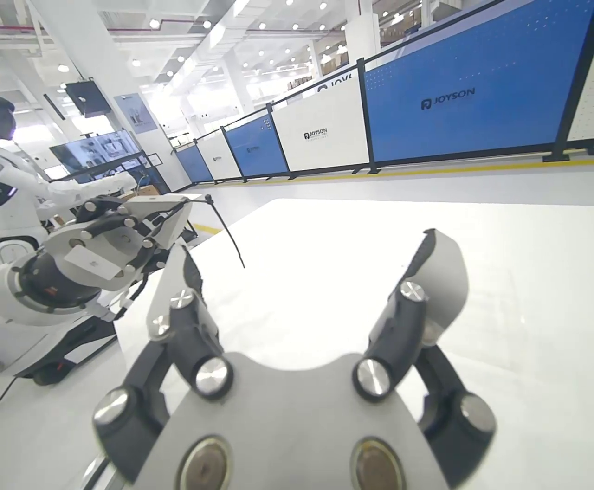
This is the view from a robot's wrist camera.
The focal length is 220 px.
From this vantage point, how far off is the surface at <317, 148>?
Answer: 277.3 centimeters
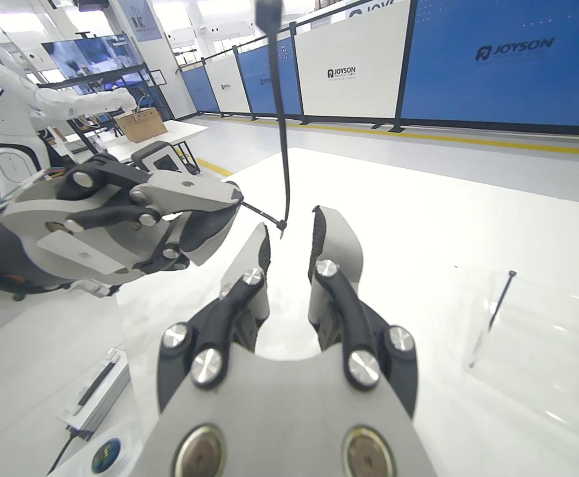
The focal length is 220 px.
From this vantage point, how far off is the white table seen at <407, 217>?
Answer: 34.0 centimeters
